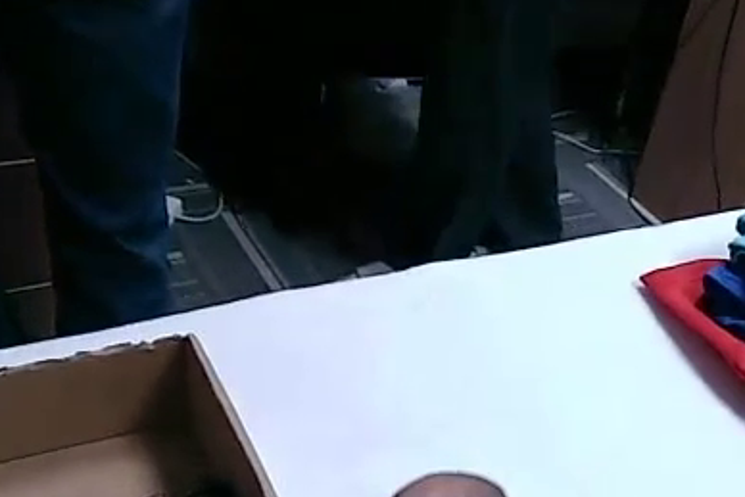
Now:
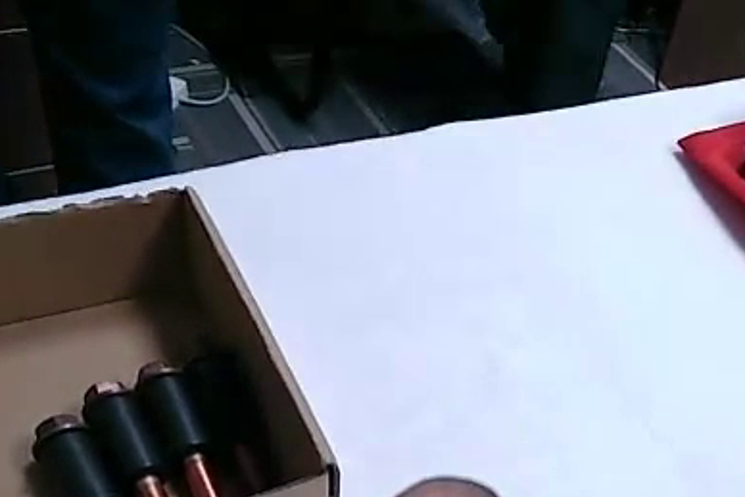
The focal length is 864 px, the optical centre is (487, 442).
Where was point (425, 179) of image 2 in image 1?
[408, 315]
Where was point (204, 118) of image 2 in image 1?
[198, 234]
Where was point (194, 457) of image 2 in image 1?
out of view
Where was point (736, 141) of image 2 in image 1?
[693, 277]
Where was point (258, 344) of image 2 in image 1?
[253, 481]
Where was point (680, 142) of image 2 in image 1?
[642, 278]
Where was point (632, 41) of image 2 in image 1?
[605, 160]
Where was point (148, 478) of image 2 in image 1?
out of view
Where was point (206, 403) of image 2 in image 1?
out of view
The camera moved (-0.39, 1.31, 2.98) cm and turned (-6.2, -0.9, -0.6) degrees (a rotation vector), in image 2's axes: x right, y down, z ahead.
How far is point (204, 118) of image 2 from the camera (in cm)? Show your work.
In image 1: (198, 234)
Lens distortion: small
Without the rotation = (198, 234) rotated by (6.2, 0.9, 0.6) degrees = (207, 130)
Disparity in y = 130 − 118 = 12 px
Pixels from centre = 130 − 442 = -312 px
Depth = (focal length × move down − pixels from centre × move ahead) / disparity = (864 × 1.31 − (-312) × 2.98) / 12 = (1131.84 − (-929.76)) / 12 = 2061.6 / 12 = 171.8 cm
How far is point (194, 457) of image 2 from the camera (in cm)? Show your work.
In image 1: out of view, so can't triangulate
Estimated depth ≈ 33.0 cm
